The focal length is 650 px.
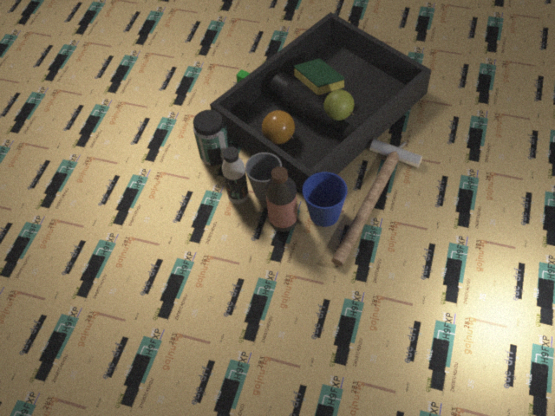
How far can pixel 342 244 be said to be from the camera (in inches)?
49.85

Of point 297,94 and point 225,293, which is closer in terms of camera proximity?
point 225,293

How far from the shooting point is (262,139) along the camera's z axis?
135.9cm

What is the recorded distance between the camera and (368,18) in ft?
5.443

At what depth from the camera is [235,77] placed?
1.568 metres

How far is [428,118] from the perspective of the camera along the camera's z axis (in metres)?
1.464

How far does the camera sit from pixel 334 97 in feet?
4.470

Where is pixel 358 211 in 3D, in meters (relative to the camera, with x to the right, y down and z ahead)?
(0.164, 0.008, 1.309)

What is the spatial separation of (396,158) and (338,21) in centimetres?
39.6

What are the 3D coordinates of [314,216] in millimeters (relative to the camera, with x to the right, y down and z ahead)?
(73, 16, 1288)

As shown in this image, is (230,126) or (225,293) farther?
(230,126)

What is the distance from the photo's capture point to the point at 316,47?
1.590m

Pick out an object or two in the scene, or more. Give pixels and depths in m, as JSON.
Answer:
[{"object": "bottle", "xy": [281, 200], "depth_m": 1.225}, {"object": "cup", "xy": [261, 172], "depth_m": 1.362}, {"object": "jar", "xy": [211, 136], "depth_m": 1.339}]

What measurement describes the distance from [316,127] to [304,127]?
25 mm

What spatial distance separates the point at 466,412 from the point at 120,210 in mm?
786

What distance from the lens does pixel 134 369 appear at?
3.848ft

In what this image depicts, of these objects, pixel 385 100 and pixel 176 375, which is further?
pixel 385 100

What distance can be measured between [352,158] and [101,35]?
2.489ft
